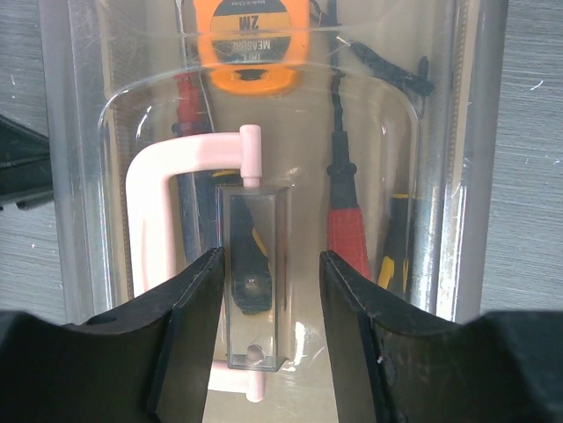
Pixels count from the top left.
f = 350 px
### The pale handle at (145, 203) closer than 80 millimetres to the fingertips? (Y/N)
Y

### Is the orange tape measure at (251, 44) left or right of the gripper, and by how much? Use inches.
left: 0.4

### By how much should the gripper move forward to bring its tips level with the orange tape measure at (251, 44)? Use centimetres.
9.4

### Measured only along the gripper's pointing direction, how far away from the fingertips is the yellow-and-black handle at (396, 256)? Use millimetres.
26

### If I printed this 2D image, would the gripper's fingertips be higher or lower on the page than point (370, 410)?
higher

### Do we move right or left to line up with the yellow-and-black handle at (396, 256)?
right

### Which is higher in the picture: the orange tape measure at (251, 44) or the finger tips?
the orange tape measure at (251, 44)

